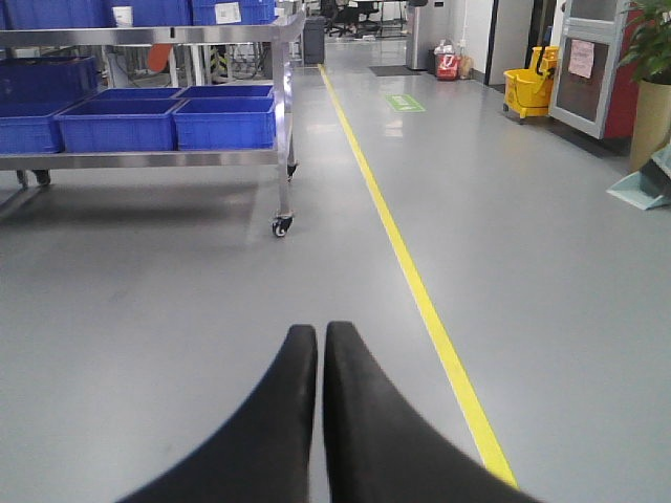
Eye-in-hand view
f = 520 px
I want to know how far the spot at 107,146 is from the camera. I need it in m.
2.18

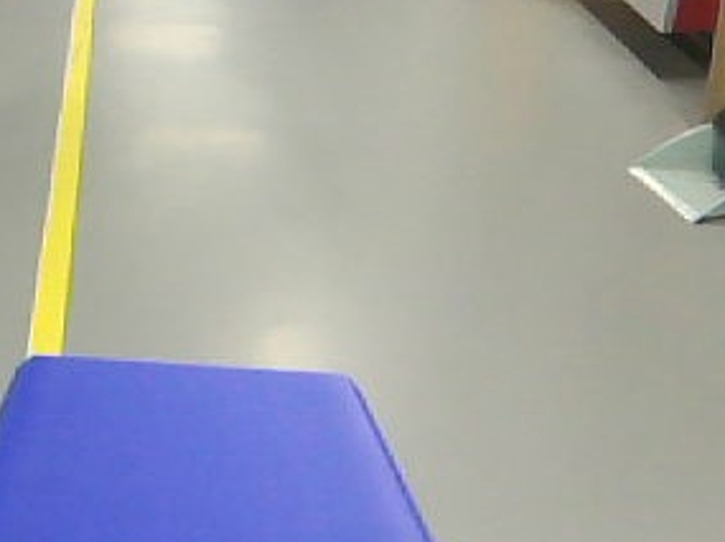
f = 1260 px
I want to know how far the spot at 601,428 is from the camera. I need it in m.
1.93

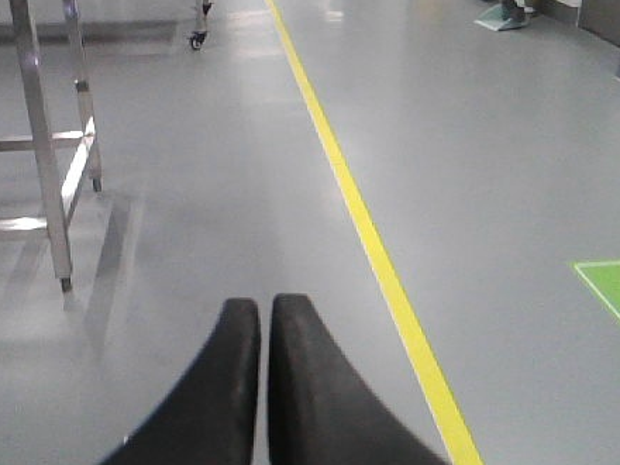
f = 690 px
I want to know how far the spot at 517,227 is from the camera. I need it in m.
2.06

